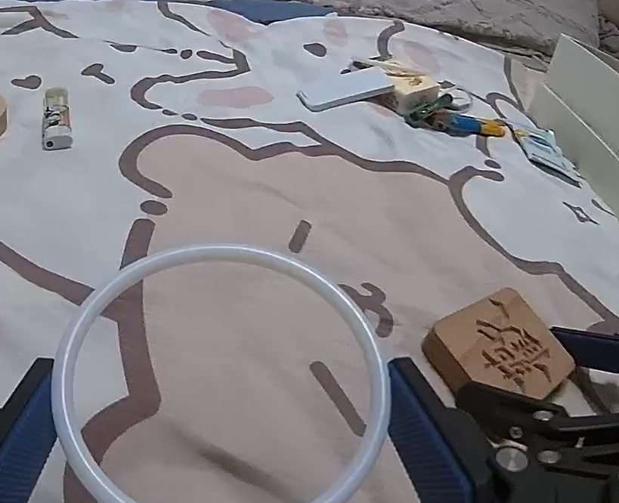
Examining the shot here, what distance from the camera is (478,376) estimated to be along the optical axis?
0.197m

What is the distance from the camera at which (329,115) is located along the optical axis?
378mm

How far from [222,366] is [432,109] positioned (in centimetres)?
31.2

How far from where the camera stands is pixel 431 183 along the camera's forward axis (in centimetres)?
32.5

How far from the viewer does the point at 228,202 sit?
263mm

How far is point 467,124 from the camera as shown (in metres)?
0.405

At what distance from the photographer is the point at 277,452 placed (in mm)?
162

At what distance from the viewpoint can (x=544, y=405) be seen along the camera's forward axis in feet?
0.516

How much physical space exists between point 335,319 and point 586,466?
13.2 centimetres

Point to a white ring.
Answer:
[224,396]

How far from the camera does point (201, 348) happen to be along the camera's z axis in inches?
7.36

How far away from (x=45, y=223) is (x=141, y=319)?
0.081 meters

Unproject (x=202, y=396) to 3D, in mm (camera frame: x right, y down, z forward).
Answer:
(-40, 57, 171)

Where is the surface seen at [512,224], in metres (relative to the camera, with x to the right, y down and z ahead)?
(0.147, -0.018, 0.312)

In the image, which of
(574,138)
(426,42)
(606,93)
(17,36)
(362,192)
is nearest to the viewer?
(362,192)

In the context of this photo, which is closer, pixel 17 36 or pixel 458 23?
pixel 17 36

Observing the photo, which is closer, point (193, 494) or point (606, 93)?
point (193, 494)

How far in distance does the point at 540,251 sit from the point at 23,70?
436 mm
